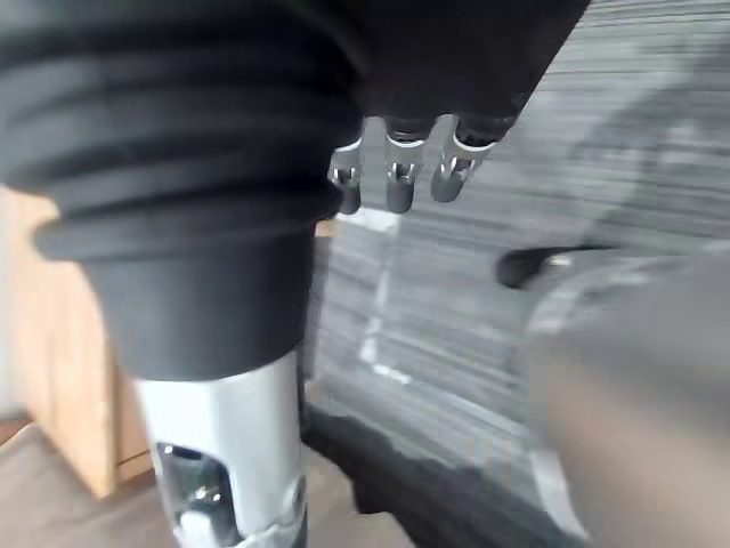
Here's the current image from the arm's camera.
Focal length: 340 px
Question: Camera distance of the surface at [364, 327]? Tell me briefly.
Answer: The surface at [364, 327] sits about 0.775 m away.

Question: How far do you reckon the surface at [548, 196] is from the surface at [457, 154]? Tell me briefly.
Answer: The distance is about 0.476 m.

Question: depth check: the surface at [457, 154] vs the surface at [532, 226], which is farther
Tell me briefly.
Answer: The surface at [532, 226], I'd say.

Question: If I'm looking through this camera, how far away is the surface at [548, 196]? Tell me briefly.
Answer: I'd say 0.547 m.

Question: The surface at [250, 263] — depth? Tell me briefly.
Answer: Around 0.048 m.

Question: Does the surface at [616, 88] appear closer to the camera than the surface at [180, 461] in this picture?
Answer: no

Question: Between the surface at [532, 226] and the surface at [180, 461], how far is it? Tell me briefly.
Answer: Estimated: 0.613 m.

